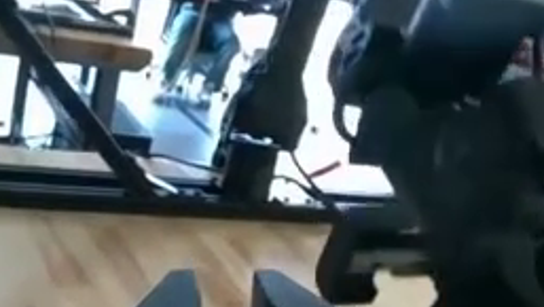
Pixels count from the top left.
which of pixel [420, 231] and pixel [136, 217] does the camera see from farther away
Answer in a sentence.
Between pixel [136, 217] and pixel [420, 231], the one that lies farther from the camera is pixel [136, 217].
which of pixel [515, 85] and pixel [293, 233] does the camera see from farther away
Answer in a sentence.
Between pixel [293, 233] and pixel [515, 85], the one that lies farther from the camera is pixel [293, 233].
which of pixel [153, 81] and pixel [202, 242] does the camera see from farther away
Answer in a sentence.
Between pixel [202, 242] and pixel [153, 81], the one that lies farther from the camera is pixel [153, 81].
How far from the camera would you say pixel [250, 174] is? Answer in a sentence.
The distance from the camera to pixel [250, 174] is 80.3 cm.
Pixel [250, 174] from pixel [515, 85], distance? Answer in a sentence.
In the real scene, pixel [250, 174] and pixel [515, 85] are separated by 48.5 cm, point to point.
